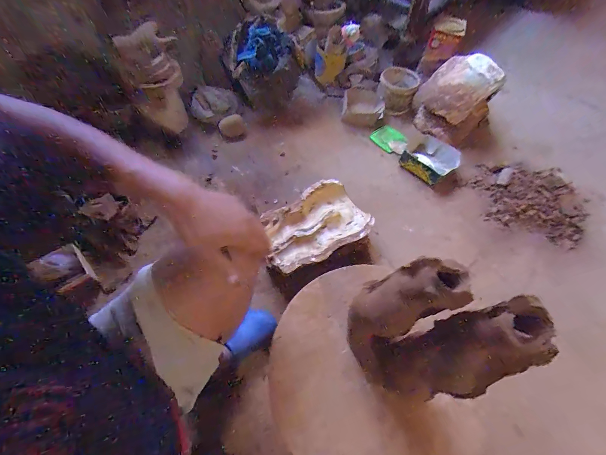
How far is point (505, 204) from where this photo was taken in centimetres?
106.2

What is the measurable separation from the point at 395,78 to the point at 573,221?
931mm

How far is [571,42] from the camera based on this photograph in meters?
1.138

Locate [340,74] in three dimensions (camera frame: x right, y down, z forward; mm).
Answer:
(180, -734, 1337)

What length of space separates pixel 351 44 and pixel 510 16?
69.4 cm

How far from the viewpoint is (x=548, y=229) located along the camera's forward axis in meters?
1.005

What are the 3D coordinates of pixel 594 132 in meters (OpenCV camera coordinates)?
(1.198, -0.389, 1.150)

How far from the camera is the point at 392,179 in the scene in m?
1.150

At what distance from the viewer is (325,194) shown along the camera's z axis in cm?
92.7

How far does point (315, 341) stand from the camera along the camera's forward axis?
1.783 feet

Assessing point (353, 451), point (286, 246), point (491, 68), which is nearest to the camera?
point (353, 451)

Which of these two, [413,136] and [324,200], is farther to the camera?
[413,136]

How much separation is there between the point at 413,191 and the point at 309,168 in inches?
17.16

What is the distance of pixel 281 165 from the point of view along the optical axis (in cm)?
117.7

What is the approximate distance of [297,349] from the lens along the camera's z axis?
0.536 m

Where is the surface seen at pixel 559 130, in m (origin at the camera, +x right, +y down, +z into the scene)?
(1.121, -0.422, 1.220)

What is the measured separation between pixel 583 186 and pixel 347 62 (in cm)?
116.6

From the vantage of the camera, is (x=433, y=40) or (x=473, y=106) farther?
(x=433, y=40)

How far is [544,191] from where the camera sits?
1.080 meters

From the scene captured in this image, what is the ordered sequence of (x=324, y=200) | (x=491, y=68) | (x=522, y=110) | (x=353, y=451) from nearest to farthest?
(x=353, y=451) < (x=324, y=200) < (x=491, y=68) < (x=522, y=110)

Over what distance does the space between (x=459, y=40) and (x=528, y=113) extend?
1.538ft

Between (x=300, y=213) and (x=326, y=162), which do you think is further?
(x=326, y=162)

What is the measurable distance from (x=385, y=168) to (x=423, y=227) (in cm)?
29.1
